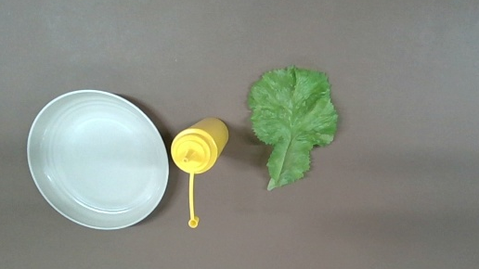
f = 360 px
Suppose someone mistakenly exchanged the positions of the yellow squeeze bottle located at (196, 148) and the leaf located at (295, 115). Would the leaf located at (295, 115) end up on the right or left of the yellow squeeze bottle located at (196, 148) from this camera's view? Left
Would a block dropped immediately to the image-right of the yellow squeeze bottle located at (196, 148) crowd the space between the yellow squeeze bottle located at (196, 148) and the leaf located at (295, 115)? Yes
